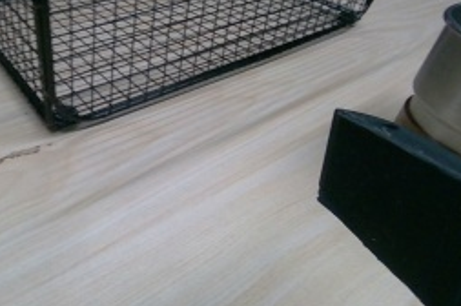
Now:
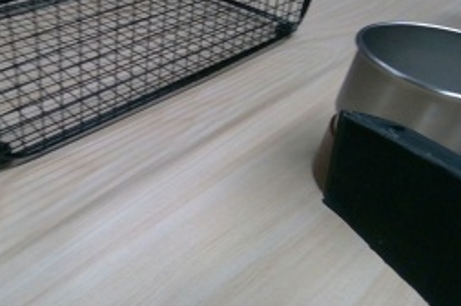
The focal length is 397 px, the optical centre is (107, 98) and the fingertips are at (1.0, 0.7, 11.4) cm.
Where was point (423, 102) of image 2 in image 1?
out of view
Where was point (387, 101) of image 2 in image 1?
out of view
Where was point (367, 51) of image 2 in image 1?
[458, 26]
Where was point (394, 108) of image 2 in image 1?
out of view
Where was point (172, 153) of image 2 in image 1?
[235, 127]
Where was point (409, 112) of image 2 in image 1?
out of view
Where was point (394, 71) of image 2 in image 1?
out of view
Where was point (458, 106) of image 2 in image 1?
out of view
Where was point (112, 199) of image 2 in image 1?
[177, 165]
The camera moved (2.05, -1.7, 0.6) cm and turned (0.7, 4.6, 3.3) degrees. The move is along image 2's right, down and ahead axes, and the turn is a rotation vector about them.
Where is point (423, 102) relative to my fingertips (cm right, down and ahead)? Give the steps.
Same point in image 1: out of view, so can't triangulate
Depth ~ 15.8 cm
Right of the camera = (x - centre x) * depth / focal length = (423 - 107) * 15.8 / 397 = 12.6 cm
Down from the camera = (y - centre y) * depth / focal length = (102 - 98) * 15.8 / 397 = 0.2 cm
From the fingertips = (right, down, depth) - fingertips = (12.6, 0.2, 15.8) - (1.0, 0.7, 11.4) = (11.6, -0.5, 4.4) cm
If I closed now, would that point be between the fingertips? no
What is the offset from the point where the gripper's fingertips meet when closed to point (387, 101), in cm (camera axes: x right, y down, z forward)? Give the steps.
Same point in image 1: out of view, so can't triangulate
Depth ~ 17.0 cm
Right of the camera = (x - centre x) * depth / focal length = (387 - 107) * 17.0 / 397 = 12.0 cm
Down from the camera = (y - centre y) * depth / focal length = (101 - 98) * 17.0 / 397 = 0.1 cm
From the fingertips = (right, down, depth) - fingertips = (12.0, 0.1, 17.0) - (1.0, 0.7, 11.4) = (11.0, -0.6, 5.6) cm
If I closed now, would that point be between the fingertips? no
